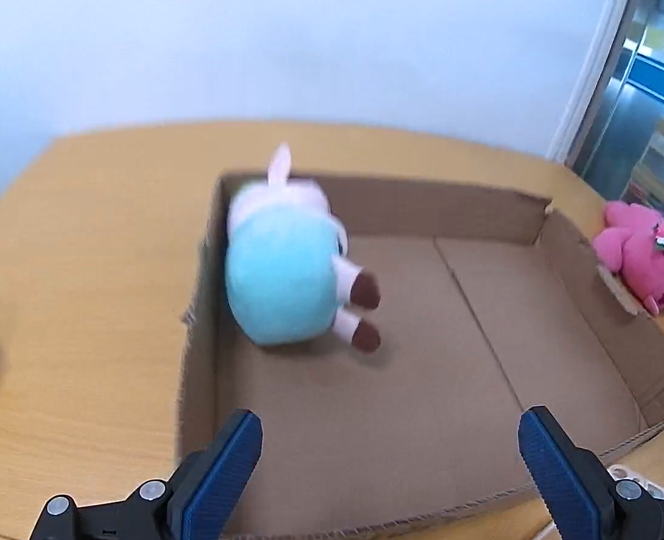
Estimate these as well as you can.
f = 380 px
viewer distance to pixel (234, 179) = 38.2cm
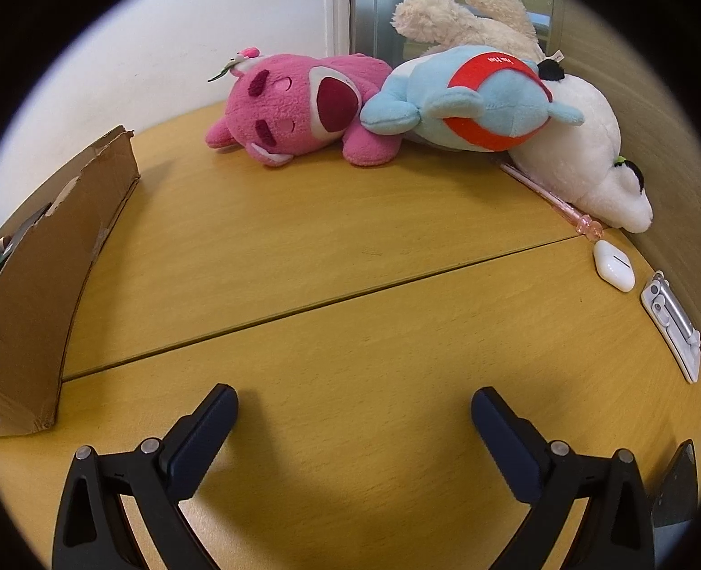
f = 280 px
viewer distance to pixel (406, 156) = 26.3cm
